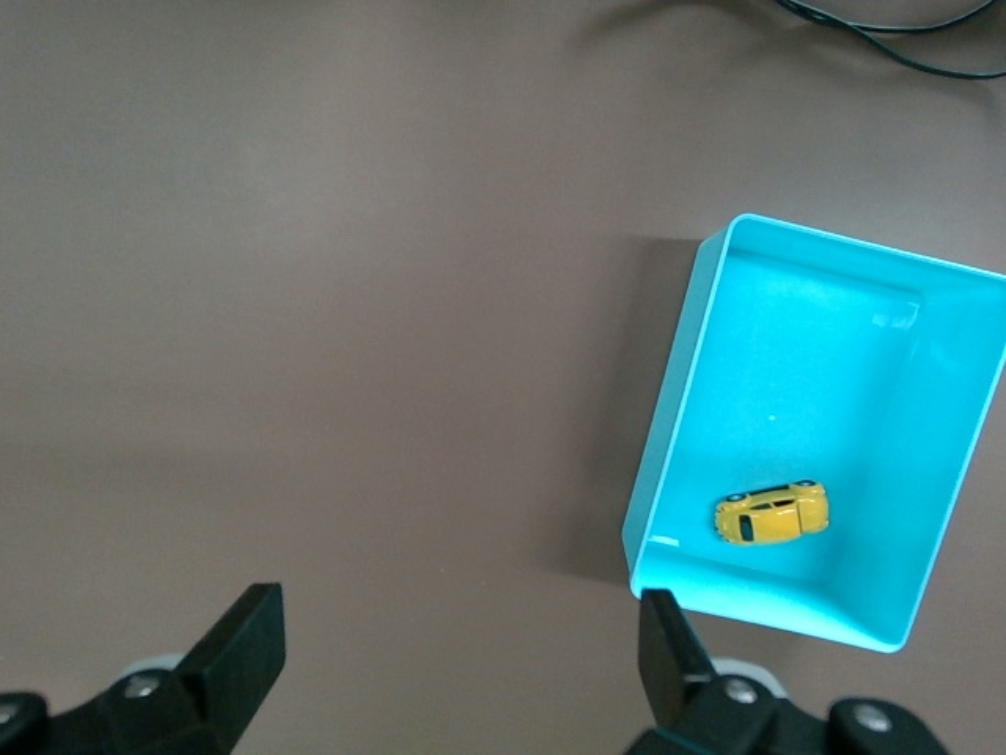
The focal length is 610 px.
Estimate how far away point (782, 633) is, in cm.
61.4
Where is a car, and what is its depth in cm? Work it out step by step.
Position in the image: (774, 515)
Edge pixels: (715, 526), (828, 503)
Apparent size = sqrt((828 - 715)^2 + (526 - 503)^2) = 115 px
True size: about 10.6 cm
Distance from the camera = focal length * true size / apparent size = 610 * 10.6 / 115 = 56.2 cm
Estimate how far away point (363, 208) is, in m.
0.559
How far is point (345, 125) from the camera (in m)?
0.549
